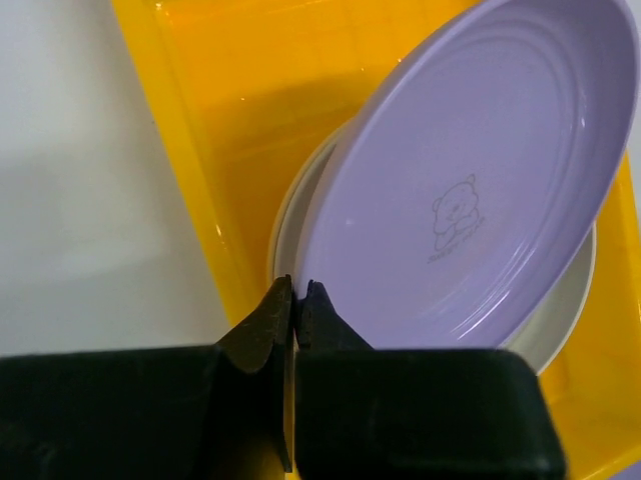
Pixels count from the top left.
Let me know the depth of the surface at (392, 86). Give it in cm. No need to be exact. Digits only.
11
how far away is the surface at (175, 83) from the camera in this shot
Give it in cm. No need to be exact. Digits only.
21
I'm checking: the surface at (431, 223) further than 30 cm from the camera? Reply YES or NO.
NO
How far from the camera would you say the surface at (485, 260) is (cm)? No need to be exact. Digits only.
21
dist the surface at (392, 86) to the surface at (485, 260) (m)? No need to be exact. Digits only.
0.13
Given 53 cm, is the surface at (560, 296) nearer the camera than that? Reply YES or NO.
YES
